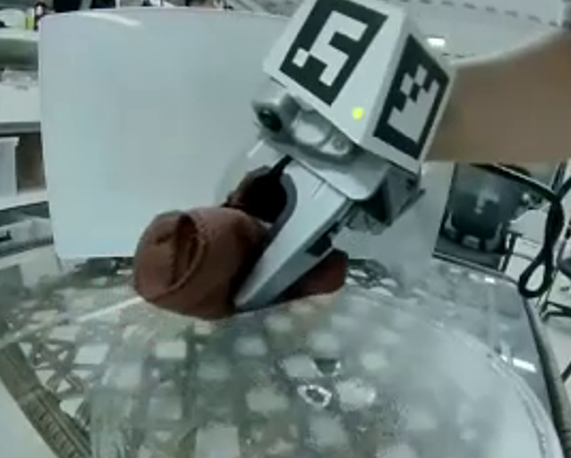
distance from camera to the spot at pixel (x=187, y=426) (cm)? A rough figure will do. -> Close to 14 cm.
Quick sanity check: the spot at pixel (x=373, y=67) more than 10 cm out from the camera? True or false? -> True
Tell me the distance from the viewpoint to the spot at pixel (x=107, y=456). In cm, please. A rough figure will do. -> Close to 11 cm.
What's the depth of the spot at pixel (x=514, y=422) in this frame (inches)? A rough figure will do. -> The camera is 6 in from the spot at pixel (x=514, y=422).
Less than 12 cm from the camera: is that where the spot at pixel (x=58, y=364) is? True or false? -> False
